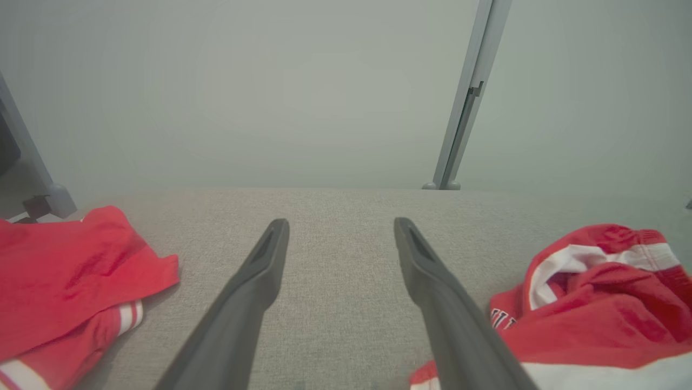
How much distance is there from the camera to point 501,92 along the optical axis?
642mm

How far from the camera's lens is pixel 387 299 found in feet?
0.74

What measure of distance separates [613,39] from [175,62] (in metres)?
0.98

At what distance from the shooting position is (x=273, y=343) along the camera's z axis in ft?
0.62

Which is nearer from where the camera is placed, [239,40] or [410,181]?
[239,40]

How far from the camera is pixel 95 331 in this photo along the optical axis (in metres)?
0.16

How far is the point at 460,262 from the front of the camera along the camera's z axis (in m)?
0.27

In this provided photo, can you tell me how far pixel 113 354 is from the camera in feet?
0.57

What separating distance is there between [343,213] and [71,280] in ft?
0.86

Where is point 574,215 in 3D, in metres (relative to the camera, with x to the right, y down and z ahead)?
(0.337, 0.012, 0.385)

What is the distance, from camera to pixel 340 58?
0.56m

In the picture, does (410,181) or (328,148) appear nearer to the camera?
(328,148)

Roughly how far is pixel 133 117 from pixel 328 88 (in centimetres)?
43.2

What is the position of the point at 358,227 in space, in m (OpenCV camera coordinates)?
(0.013, 0.024, 0.319)

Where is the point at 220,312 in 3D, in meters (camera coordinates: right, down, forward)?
(-0.031, 0.026, 0.064)

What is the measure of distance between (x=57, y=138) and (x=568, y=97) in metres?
1.23

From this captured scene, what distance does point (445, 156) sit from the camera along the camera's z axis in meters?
0.72

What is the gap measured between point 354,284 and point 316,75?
49.0 cm

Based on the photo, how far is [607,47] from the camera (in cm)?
59.7

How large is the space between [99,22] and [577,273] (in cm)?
79.8

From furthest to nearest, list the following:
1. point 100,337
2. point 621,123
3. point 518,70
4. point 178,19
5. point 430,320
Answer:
point 621,123 > point 518,70 > point 178,19 > point 100,337 > point 430,320

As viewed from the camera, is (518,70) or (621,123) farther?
(621,123)

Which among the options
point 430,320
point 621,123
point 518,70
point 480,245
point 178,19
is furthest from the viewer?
point 621,123
